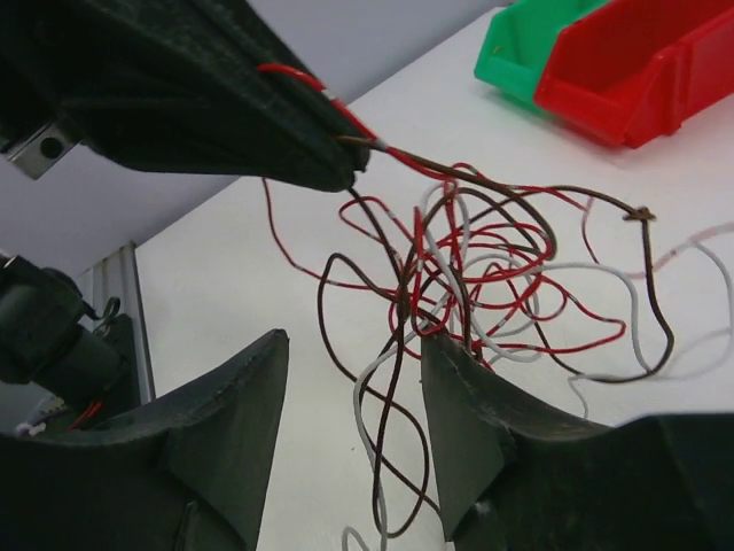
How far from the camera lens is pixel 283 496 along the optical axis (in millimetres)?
297

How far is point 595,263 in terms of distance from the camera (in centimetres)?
31.7

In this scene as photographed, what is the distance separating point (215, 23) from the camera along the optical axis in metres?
0.101

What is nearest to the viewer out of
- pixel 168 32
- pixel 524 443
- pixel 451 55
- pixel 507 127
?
pixel 524 443

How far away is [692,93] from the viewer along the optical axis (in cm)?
36.7

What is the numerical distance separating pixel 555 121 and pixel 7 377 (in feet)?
1.828

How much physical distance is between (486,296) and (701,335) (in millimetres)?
134

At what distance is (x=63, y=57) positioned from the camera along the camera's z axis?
4.53 inches

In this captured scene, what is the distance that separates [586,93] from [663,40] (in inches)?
5.34

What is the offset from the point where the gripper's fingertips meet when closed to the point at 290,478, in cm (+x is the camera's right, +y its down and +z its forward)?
(-4.8, 11.5, 15.5)

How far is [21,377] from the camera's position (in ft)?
1.221

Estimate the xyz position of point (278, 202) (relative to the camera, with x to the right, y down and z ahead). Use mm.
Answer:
(-118, -98, 585)

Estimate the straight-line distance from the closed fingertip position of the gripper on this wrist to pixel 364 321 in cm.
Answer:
22.8

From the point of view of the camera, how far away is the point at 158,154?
5.38 inches

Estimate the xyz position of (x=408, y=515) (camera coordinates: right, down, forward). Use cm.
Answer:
(2.3, 13.5, 25.7)

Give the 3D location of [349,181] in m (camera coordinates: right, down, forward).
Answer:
(-0.005, -0.025, 0.117)

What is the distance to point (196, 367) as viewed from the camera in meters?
0.423

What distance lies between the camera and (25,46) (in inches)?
4.30

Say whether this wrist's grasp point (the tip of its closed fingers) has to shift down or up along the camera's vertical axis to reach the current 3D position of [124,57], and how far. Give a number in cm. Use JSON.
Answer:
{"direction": "up", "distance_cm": 7.5}

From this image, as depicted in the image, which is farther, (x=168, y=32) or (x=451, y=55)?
(x=451, y=55)

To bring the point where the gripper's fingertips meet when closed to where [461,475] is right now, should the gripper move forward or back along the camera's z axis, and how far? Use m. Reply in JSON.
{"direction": "back", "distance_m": 0.067}

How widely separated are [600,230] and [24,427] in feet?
1.885

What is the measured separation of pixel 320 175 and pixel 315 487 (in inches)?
9.40

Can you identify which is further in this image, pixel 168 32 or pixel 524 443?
pixel 168 32

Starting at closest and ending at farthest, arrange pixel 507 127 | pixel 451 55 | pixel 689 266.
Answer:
pixel 689 266 → pixel 507 127 → pixel 451 55

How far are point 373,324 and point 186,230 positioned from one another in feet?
1.276

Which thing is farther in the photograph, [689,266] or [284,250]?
[284,250]
